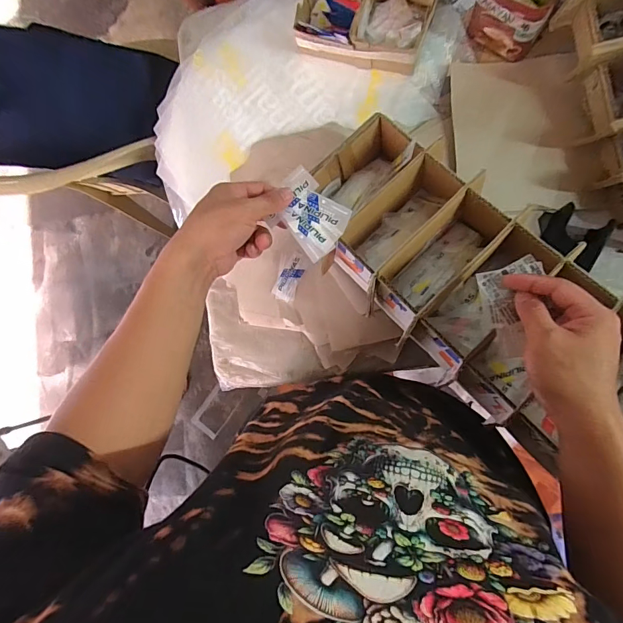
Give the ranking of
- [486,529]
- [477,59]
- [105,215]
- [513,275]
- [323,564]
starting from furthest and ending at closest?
[105,215], [477,59], [513,275], [486,529], [323,564]

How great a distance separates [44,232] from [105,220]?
25.9 centimetres

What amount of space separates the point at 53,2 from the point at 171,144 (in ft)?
5.27

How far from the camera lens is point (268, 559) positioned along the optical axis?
188 mm

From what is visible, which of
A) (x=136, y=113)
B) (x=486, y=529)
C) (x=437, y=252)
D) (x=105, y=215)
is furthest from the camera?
(x=105, y=215)

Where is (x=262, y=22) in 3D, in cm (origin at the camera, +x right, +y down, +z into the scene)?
(-7.5, -44.5, 61.0)

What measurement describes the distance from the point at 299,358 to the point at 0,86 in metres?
0.66

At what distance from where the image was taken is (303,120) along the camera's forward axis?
0.60 m

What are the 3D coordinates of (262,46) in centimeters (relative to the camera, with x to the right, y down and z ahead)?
(-7.6, -40.6, 60.6)

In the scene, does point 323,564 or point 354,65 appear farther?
point 354,65

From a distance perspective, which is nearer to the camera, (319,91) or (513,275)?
(513,275)

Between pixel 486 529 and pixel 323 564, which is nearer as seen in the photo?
pixel 323 564

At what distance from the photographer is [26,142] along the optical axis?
2.280ft

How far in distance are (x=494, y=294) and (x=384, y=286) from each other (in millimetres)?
114

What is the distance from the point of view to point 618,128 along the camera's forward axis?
1.427 ft

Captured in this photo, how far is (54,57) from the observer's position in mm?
665

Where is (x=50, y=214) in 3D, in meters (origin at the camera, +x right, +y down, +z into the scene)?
(-1.018, -0.379, 1.546)

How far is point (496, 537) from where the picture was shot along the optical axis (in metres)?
0.24

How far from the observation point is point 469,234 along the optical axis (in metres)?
0.49

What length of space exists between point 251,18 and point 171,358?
55.9 centimetres

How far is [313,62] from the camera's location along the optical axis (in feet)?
1.94

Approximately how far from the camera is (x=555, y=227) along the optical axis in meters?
0.50
